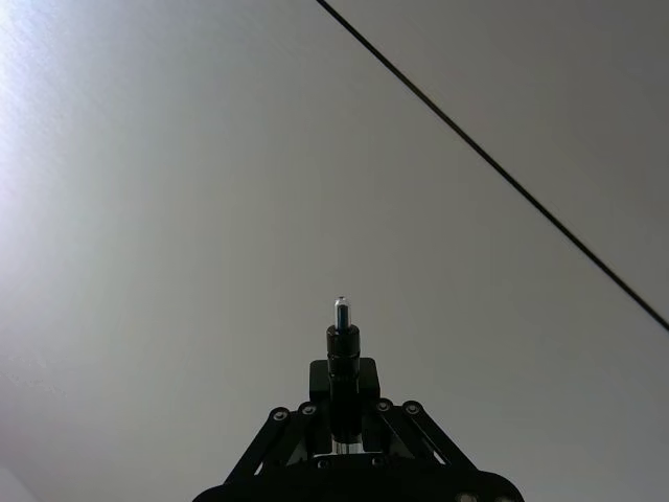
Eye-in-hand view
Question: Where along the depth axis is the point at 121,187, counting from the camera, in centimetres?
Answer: 45

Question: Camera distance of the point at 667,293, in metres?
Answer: 0.30

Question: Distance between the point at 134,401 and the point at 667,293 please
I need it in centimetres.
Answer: 60

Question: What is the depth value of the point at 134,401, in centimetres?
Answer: 56

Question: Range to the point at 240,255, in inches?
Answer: 17

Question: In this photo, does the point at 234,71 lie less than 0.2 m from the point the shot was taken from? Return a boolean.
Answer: False

